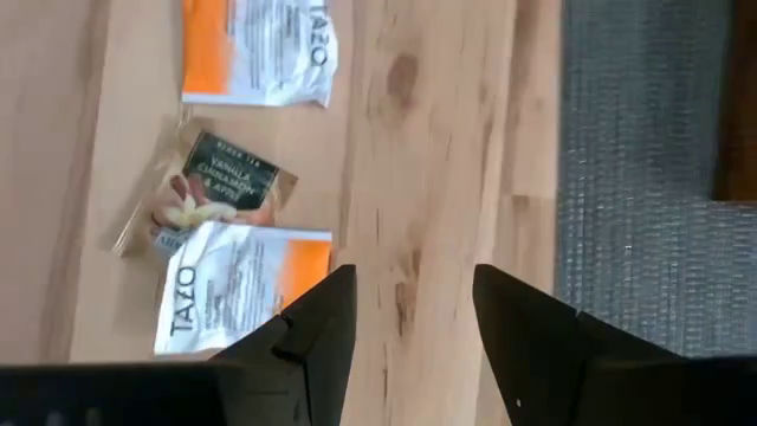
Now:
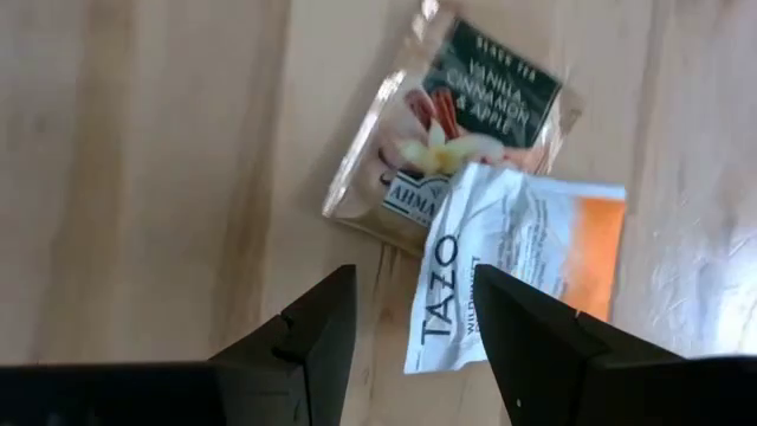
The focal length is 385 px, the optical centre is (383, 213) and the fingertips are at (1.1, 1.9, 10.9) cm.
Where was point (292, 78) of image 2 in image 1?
[97, 166]
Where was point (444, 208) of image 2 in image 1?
[182, 250]
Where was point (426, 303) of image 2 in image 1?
[174, 309]
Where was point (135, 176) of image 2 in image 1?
out of view
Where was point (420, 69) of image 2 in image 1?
[180, 162]
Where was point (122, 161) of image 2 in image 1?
out of view
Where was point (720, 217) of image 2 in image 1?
[409, 250]
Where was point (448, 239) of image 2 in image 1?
[187, 269]
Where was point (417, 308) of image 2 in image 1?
[164, 312]
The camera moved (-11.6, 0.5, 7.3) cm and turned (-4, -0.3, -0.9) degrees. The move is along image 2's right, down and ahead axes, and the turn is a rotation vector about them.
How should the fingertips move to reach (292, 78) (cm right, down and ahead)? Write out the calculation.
In image 1: (97, 166)
Lens distortion: small
Corrected for the turn = (97, 166) rotated by (4, 0.3, 0.9) degrees = (98, 134)
Parallax in x = 98 - 292 = -194 px
Pixels from centre = 98 - 383 = -285 px
Depth = (focal length · move right - pixels from centre · move ahead) / parallax = (385 · (-11.6) - (-285) · 7.3) / (-194) = (-4466 - (-2080.5)) / (-194) = -2385.5 / (-194) = 12.3 cm
Right of the camera = (x - centre x) · depth / focal length = (292 - 383) · 12.3 / 385 = -2.9 cm
Down from the camera = (y - centre y) · depth / focal length = (78 - 213) · 12.3 / 385 = -4.3 cm
Offset = (right, down, depth) - fingertips = (-2.9, -4.3, 12.3) - (1.1, 1.9, 10.9) = (-4.0, -6.2, 1.4) cm
Would the fingertips close on that exact spot? no
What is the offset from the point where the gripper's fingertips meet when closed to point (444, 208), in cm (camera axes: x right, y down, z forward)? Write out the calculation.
In image 1: (182, 250)
Lens distortion: small
Corrected for the turn = (182, 250) rotated by (4, 0.3, 0.9) degrees = (185, 220)
Parallax in x = 185 - 444 = -259 px
Pixels from centre = 185 - 383 = -198 px
Depth = (focal length · move right - pixels from centre · move ahead) / parallax = (385 · (-11.6) - (-198) · 7.3) / (-259) = (-4466 - (-1445.4)) / (-259) = -3020.6 / (-259) = 11.7 cm
Right of the camera = (x - centre x) · depth / focal length = (444 - 383) · 11.7 / 385 = 1.9 cm
Down from the camera = (y - centre y) · depth / focal length = (208 - 213) · 11.7 / 385 = -0.2 cm
Offset = (right, down, depth) - fingertips = (1.9, -0.2, 11.7) - (1.1, 1.9, 10.9) = (0.8, -2.1, 0.8) cm
Would the fingertips close on that exact spot? maybe
